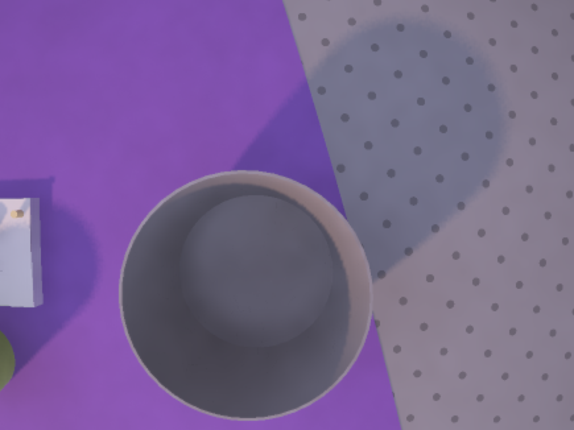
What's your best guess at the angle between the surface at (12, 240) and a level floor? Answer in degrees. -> 0 degrees
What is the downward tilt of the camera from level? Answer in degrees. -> 88 degrees
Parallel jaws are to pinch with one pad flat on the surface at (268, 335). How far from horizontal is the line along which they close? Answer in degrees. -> 90 degrees
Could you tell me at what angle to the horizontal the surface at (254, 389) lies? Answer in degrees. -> 87 degrees
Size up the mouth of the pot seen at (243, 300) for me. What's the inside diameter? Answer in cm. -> 12.3 cm
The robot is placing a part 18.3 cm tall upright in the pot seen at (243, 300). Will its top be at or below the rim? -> Nope
